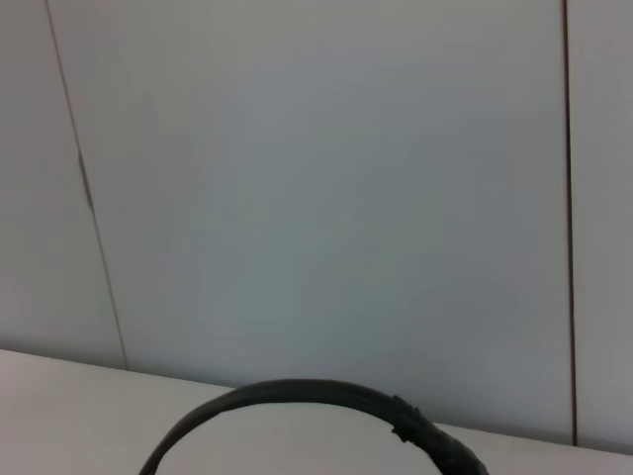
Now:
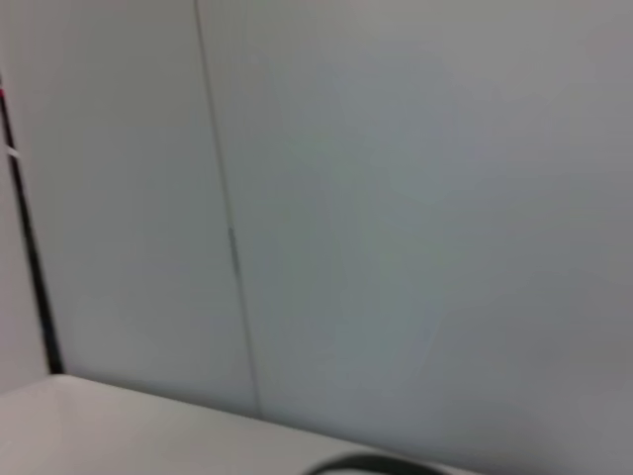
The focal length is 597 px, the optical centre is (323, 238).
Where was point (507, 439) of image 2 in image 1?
[391, 374]
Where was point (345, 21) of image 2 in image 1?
out of view
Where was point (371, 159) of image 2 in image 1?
[236, 69]
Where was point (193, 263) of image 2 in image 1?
[40, 199]
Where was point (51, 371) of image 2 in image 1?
out of view
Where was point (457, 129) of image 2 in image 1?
[330, 29]
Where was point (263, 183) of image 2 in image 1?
[114, 101]
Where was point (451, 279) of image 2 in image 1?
[329, 206]
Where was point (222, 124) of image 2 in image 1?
[59, 28]
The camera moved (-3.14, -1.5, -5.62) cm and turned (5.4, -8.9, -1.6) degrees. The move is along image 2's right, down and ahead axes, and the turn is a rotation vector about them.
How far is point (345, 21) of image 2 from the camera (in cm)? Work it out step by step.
Same point in image 1: out of view, so can't triangulate
Depth ≈ 48.9 cm
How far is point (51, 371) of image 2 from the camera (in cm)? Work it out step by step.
Same point in image 1: out of view, so can't triangulate
Depth ≈ 87.1 cm
